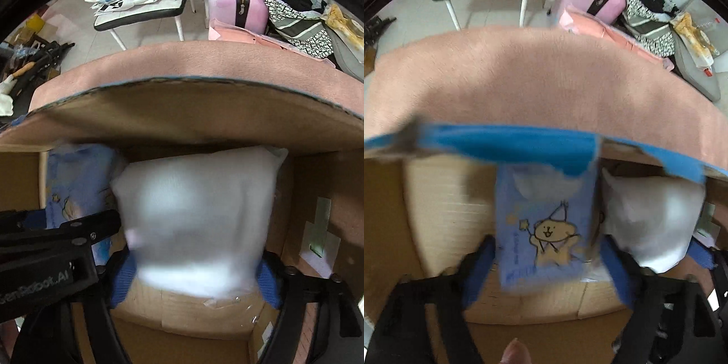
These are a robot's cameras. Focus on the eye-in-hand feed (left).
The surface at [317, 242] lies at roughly 8.3 cm from the camera.
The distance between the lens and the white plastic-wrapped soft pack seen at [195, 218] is 9.2 cm.
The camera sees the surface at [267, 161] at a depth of 8.7 cm.
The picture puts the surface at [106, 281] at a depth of 7.0 cm.
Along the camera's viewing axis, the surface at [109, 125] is 8.4 cm out.
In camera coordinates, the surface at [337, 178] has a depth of 7.0 cm.
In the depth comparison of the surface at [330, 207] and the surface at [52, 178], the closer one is the surface at [330, 207].
